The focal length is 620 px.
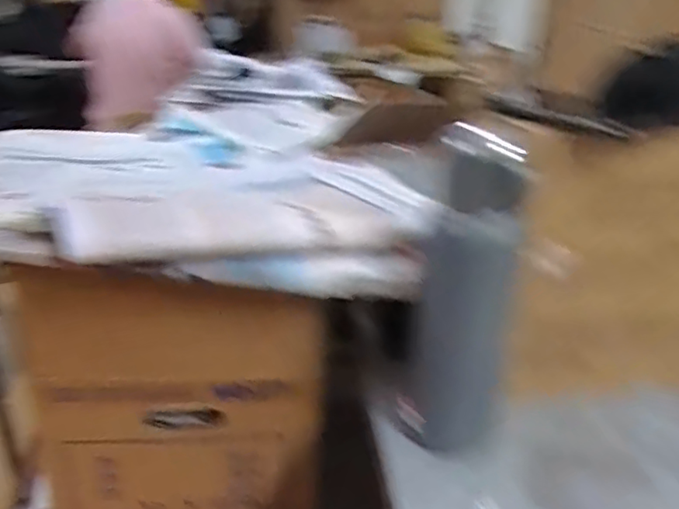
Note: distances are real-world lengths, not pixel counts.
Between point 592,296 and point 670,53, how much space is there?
0.24 m

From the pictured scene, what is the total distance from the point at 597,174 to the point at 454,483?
11.23 inches

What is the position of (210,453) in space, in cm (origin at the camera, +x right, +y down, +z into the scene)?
(-15.0, 22.9, 70.8)

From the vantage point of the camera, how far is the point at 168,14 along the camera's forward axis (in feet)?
8.72

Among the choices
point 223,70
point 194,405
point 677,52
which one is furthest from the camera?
point 223,70

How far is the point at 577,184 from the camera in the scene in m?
0.54

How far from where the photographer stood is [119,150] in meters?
0.88

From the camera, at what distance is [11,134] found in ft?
2.74

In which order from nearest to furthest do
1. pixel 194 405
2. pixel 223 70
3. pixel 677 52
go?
1. pixel 677 52
2. pixel 194 405
3. pixel 223 70

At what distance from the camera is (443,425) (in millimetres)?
553

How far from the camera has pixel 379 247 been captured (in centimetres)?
54.8

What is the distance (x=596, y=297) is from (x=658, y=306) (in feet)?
0.19

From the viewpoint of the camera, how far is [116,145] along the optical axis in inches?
34.80

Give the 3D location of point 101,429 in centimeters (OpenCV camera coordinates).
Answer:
(-26.7, 19.5, 67.7)

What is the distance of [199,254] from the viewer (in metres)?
0.52

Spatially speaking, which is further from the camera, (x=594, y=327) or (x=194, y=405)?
(x=194, y=405)

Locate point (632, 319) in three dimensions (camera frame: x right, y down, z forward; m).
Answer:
(0.275, 0.061, 0.607)

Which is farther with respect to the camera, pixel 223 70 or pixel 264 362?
pixel 223 70

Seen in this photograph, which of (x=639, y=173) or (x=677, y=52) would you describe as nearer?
(x=639, y=173)

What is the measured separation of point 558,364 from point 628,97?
0.884 ft

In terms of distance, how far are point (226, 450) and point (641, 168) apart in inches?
20.28

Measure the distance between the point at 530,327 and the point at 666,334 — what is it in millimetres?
128

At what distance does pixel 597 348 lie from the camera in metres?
0.62
